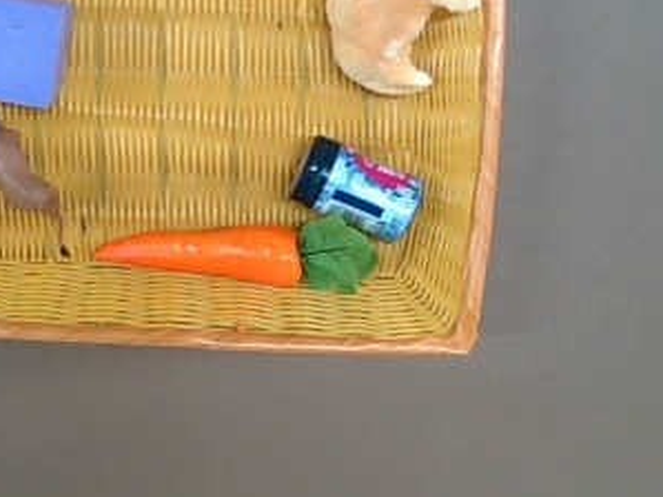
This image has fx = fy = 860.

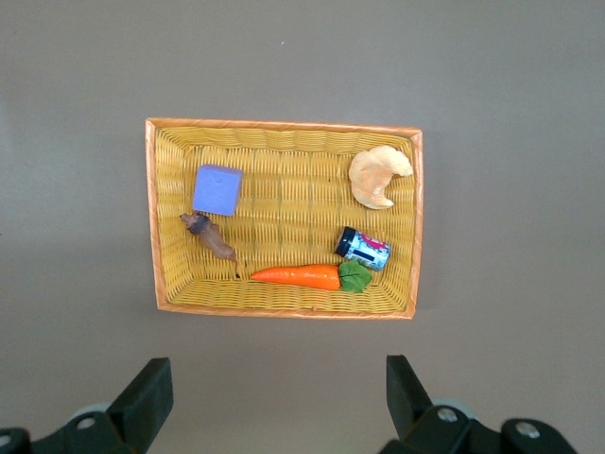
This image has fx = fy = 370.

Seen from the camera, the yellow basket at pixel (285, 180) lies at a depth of 0.582 m.
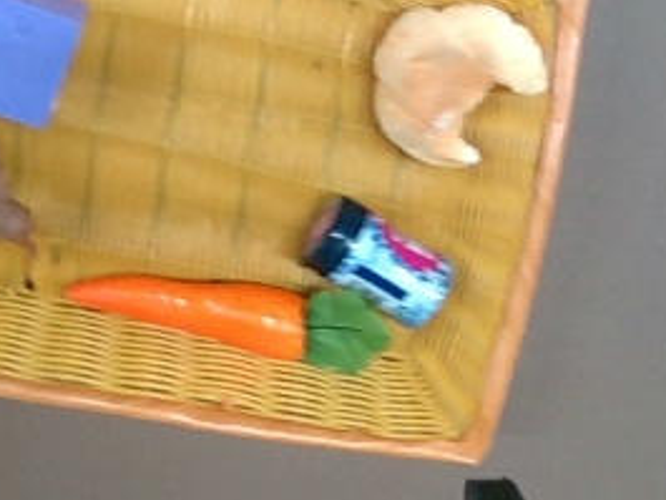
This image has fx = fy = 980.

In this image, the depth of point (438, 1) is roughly 0.539 m.
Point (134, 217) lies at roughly 0.575 m from the camera.
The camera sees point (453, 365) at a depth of 0.601 m.
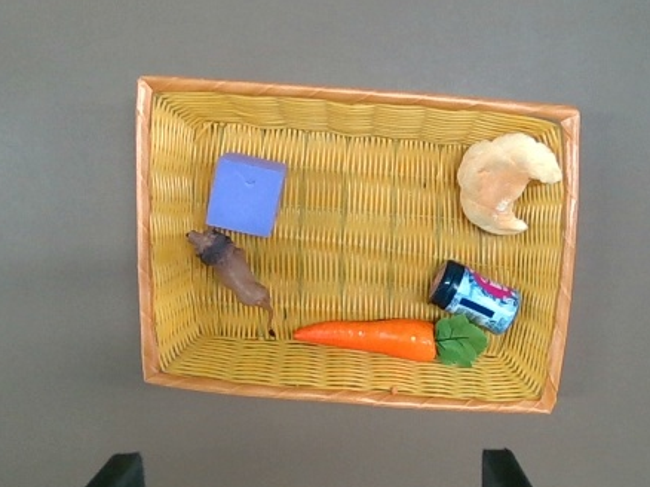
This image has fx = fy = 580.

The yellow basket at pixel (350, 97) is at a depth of 0.502 m.
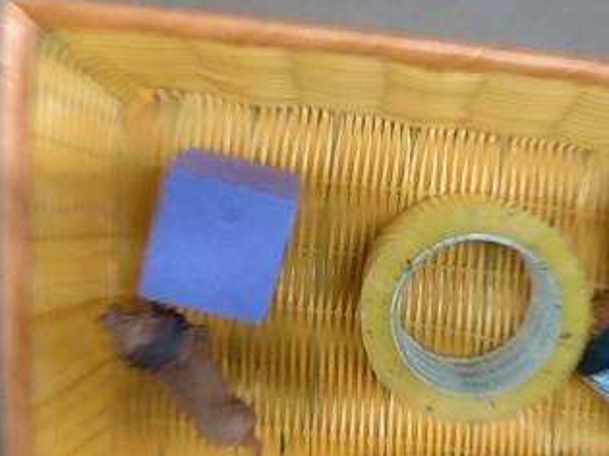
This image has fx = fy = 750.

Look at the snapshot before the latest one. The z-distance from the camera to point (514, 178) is 0.510 m.
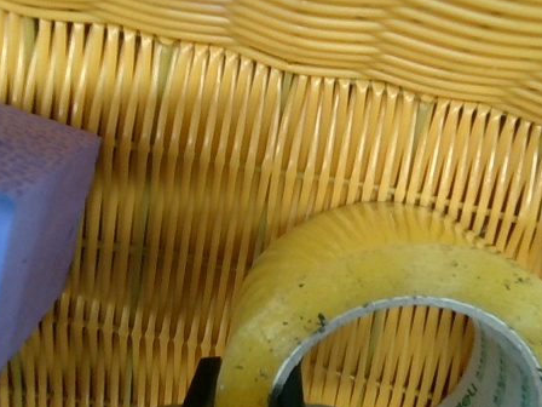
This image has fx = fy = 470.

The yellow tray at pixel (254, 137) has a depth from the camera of 0.157 m.
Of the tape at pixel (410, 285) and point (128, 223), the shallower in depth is the tape at pixel (410, 285).
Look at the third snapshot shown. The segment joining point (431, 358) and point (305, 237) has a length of 0.108 m.
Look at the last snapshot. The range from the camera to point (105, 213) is 0.167 m.
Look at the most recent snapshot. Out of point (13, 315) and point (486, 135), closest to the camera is point (13, 315).
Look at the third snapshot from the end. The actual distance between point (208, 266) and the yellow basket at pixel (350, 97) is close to 0.221 m.
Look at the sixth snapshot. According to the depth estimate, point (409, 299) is 0.120 m from the camera.
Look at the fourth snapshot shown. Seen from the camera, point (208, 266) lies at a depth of 0.584 m.
